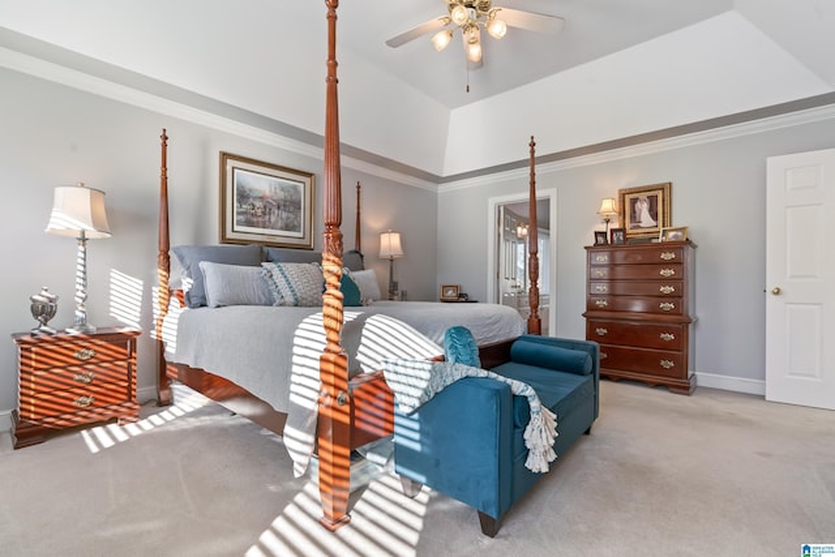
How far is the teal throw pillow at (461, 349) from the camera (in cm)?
199.7
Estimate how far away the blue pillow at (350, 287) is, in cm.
308.5
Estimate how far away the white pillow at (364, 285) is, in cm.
365.2
